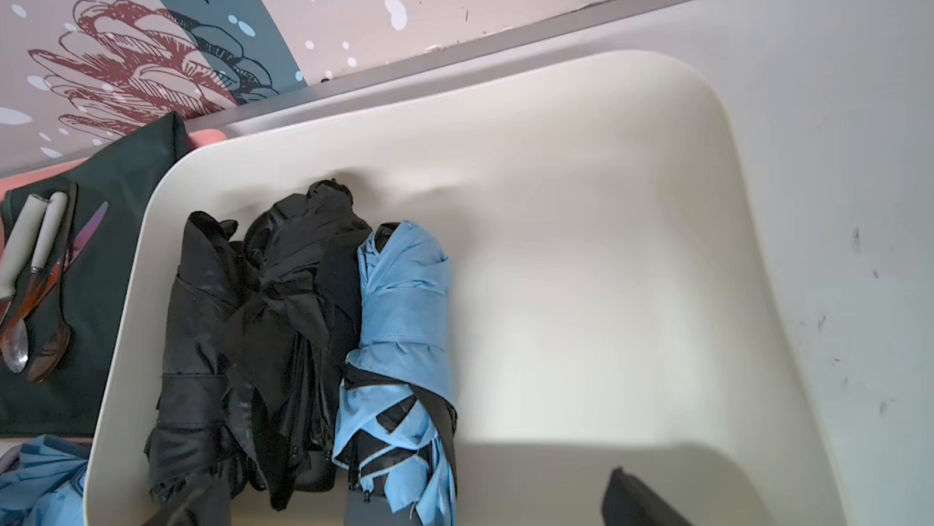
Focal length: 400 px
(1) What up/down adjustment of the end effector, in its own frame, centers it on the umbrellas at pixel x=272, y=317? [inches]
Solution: Down: 1.6 in
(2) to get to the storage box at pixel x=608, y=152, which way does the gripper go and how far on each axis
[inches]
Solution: Right: 5.2 in / up: 1.3 in / forward: 8.4 in
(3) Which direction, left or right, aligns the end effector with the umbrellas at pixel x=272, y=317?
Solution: Left
